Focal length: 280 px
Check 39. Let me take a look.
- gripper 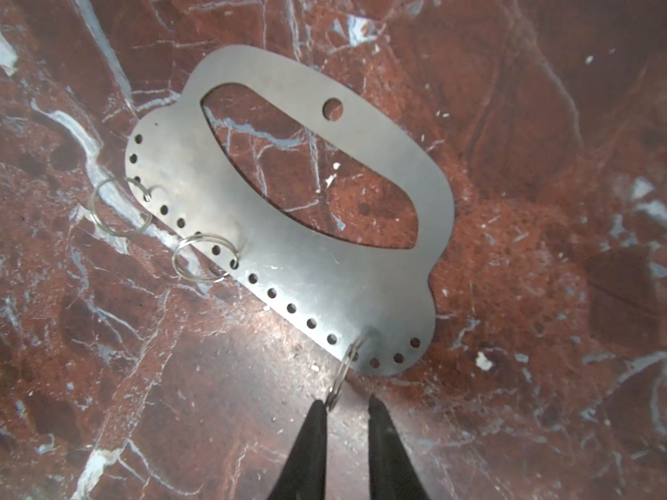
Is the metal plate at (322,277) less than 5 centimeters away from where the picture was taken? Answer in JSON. {"answer": false}
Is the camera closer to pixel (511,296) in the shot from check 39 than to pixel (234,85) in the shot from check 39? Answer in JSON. {"answer": true}
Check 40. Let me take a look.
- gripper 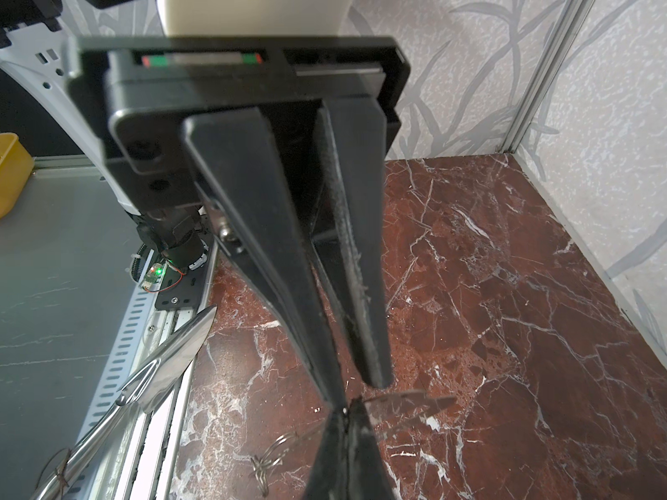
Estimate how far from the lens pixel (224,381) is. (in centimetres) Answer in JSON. {"answer_cm": 41.6}
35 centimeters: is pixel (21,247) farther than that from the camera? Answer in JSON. {"answer": true}
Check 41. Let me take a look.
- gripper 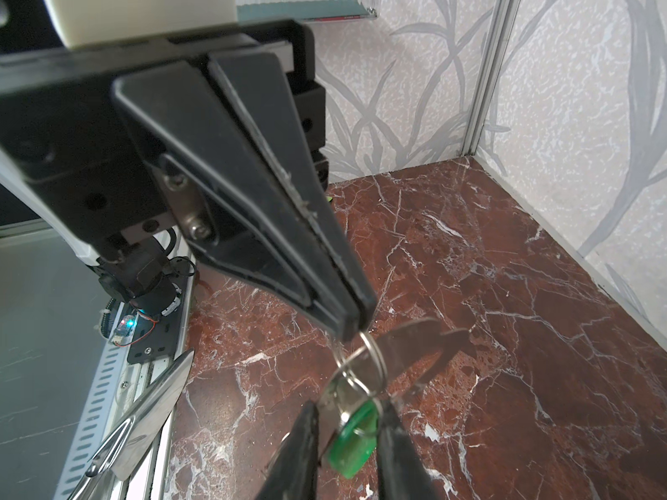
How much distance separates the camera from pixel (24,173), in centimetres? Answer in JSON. {"answer_cm": 7.4}
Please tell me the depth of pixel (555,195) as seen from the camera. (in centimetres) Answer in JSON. {"answer_cm": 56.8}
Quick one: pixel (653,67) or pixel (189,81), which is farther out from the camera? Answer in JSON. {"answer": "pixel (653,67)"}
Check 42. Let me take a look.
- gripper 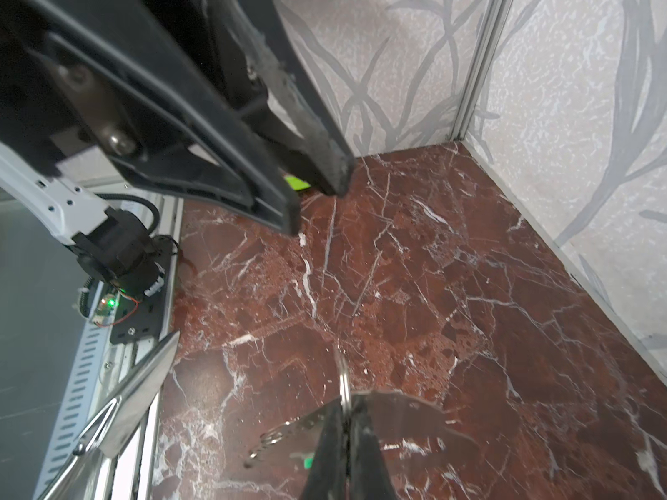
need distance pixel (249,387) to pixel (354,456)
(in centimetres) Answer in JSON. {"answer_cm": 38.9}
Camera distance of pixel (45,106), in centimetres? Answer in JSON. {"answer_cm": 9.5}
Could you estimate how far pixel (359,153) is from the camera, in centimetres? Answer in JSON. {"answer_cm": 79.4}
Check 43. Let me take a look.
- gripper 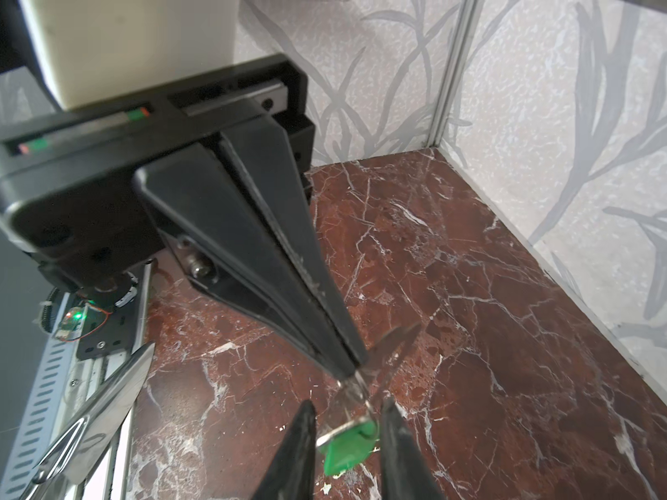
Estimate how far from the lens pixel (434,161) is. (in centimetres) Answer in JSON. {"answer_cm": 74.5}
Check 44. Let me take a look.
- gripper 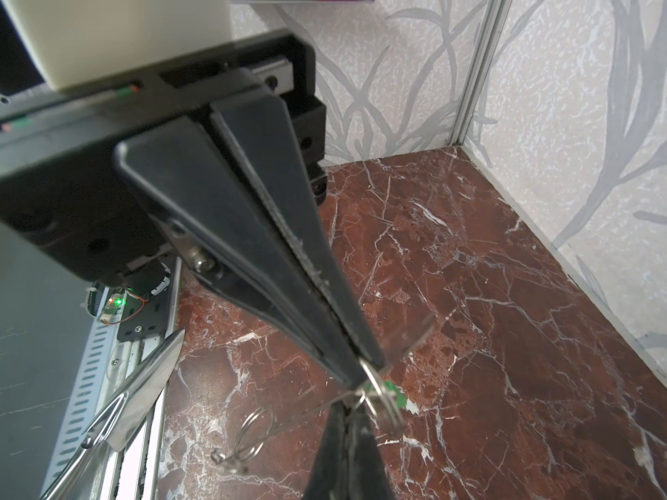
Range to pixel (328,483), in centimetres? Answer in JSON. {"answer_cm": 6.1}
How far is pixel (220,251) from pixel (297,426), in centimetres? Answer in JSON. {"answer_cm": 38.5}
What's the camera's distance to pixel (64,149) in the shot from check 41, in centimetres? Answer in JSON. {"answer_cm": 7.6}
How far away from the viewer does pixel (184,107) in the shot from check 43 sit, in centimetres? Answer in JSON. {"answer_cm": 9.5}
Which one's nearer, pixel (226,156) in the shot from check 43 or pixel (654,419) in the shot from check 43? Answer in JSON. {"answer": "pixel (226,156) in the shot from check 43"}
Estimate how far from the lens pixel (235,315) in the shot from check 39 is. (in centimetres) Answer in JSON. {"answer_cm": 12.5}
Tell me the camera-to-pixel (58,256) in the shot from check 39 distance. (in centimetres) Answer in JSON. {"answer_cm": 14.7}
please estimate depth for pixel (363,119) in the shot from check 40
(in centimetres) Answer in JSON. {"answer_cm": 8.4}
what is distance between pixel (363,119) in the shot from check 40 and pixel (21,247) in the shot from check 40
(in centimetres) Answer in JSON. {"answer_cm": 78.6}
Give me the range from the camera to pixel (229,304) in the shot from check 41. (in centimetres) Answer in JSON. {"answer_cm": 51.6}
